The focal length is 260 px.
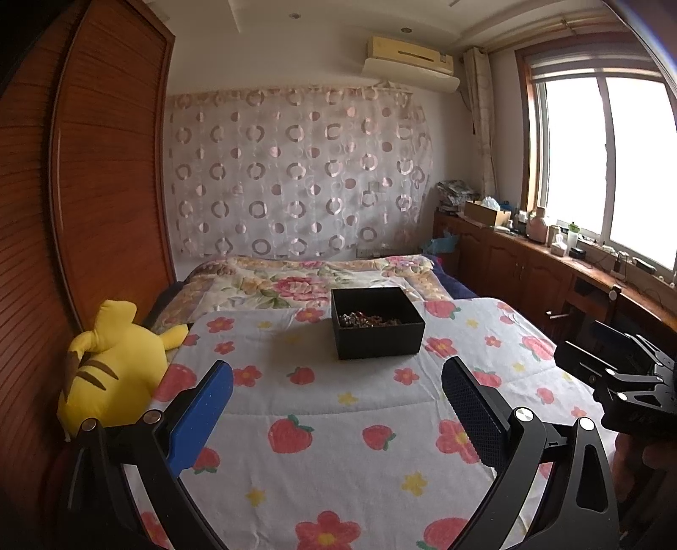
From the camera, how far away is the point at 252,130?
1.732 meters

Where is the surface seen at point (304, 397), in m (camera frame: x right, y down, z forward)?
(-0.041, 0.137, 0.303)

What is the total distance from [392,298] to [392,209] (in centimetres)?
190.3

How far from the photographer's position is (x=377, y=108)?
5.951 ft

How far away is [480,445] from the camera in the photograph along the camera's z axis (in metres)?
0.068

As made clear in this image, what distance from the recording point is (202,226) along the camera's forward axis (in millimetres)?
1969

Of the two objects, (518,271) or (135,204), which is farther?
(518,271)

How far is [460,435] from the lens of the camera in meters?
0.240

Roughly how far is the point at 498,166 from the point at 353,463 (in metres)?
2.450

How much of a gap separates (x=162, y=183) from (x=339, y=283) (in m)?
1.056

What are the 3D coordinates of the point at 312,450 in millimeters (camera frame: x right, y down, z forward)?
(-27, 170, 233)

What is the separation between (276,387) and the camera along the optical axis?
31.7cm

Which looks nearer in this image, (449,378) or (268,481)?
(449,378)

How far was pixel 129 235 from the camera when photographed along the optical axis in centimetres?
77.7

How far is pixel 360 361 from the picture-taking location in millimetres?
370

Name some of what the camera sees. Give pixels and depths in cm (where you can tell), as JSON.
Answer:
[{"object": "black box", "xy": [377, 324]}, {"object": "bed", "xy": [339, 423], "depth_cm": 26.8}]

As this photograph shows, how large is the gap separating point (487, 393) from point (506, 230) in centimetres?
191.3
